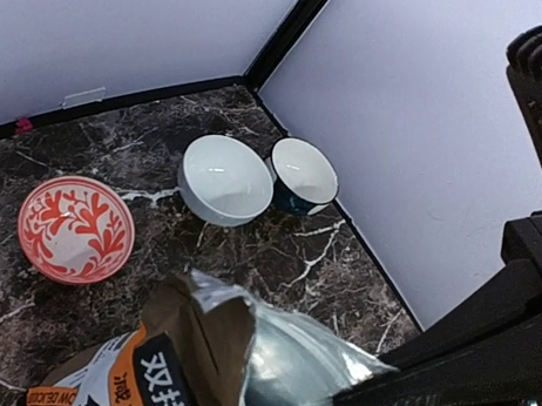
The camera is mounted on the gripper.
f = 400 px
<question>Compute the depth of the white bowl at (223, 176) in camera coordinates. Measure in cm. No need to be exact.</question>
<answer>51 cm</answer>
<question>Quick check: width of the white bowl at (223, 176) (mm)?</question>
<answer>114 mm</answer>
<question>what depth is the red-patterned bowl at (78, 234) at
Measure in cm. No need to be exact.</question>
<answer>40 cm</answer>
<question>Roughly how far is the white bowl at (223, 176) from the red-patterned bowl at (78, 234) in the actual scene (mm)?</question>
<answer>198 mm</answer>
